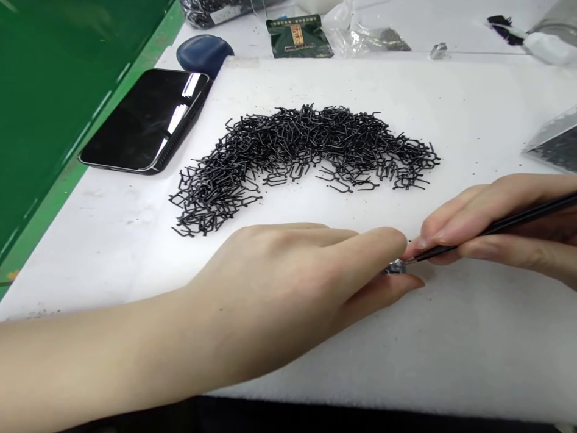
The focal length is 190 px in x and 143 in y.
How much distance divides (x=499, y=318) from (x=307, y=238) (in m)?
0.144

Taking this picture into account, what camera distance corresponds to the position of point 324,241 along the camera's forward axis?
79 mm

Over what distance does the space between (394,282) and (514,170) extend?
16.2cm

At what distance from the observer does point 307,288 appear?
0.061 meters

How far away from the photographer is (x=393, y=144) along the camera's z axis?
15.3 centimetres

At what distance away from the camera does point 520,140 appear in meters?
0.142

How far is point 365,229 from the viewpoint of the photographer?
13.6cm

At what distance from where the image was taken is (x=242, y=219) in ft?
0.496

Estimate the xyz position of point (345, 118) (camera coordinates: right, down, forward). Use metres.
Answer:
(0.049, -0.111, 0.160)

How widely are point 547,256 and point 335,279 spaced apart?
0.313 feet

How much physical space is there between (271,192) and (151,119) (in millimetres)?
171

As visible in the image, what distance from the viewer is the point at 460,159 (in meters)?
0.144

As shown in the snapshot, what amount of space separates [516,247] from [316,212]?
0.361 feet

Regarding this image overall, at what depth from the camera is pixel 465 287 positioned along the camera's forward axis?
113 millimetres

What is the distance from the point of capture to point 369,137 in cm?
15.5

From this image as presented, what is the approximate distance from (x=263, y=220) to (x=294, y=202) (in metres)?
0.030

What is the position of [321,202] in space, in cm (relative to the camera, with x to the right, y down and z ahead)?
(2.6, -1.4, 14.8)

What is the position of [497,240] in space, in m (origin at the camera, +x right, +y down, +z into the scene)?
(0.093, 0.014, 0.074)
